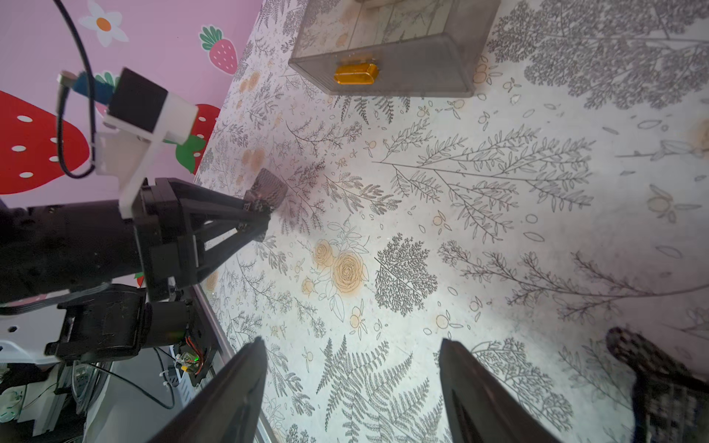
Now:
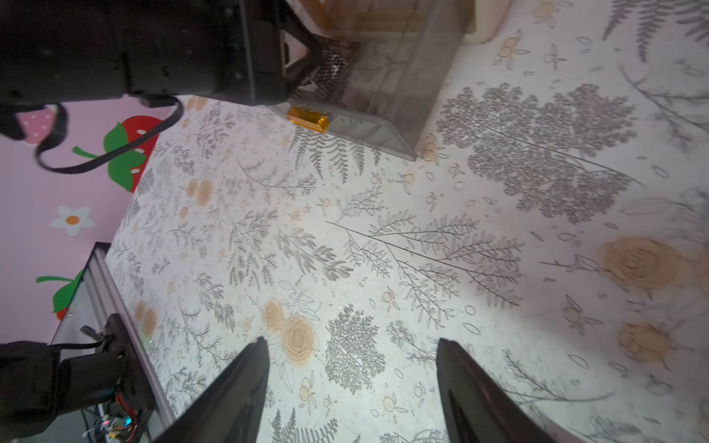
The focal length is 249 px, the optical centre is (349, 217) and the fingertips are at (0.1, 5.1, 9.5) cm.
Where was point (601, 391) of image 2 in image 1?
[701, 280]
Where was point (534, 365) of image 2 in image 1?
[611, 263]
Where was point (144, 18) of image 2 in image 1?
out of view
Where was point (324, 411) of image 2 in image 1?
[375, 335]
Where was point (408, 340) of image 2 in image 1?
[462, 258]
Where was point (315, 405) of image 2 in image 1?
[365, 330]
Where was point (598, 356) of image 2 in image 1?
[695, 242]
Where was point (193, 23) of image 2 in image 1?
out of view
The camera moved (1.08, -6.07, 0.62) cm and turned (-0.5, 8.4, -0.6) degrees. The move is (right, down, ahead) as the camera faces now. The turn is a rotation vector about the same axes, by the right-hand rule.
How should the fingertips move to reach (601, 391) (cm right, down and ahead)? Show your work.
Match in image 1: (701, 280)
Lens distortion: small
With the camera's turn undone = (701, 280) rotated by (0.5, -8.4, 0.6) degrees = (609, 271)
Disparity in y = 271 - 391 = -120 px
Pixels from centre = 271 - 217 = 54 px
Depth = (focal length * move down - pixels from centre * move ahead) / disparity = (249 * (-6.07) - 54 * 0.62) / (-120) = (-1511.43 - 33.48) / (-120) = -1544.91 / (-120) = 12.9 cm
Right of the camera ≈ 13.1 cm
Down from the camera ≈ 8.5 cm
Offset = (right, down, depth) - fingertips = (13.1, 8.5, 12.9) - (0.1, 5.1, 9.5) = (13.0, 3.4, 3.4) cm
Between the fingers? no
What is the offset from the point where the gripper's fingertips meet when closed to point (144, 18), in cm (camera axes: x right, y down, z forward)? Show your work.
Match in image 1: out of view, so can't triangulate
Depth by eye ≈ 12.8 cm
Right of the camera ≈ -10.6 cm
Down from the camera ≈ -9.6 cm
Offset = (right, down, depth) - fingertips = (-10.6, -9.6, 12.8) - (0.1, 5.1, 9.5) = (-10.7, -14.7, 3.3) cm
Between the fingers? no
